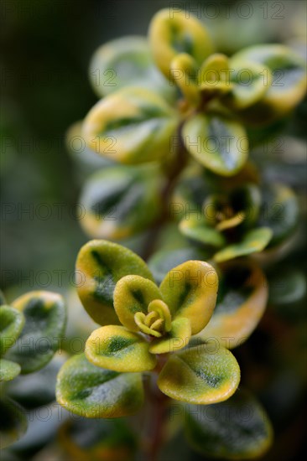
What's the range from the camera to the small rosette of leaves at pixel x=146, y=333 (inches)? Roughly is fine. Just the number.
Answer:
3
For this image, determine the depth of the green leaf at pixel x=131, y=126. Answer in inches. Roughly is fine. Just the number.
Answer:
4
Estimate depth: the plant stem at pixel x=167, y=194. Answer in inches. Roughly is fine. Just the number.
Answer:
4
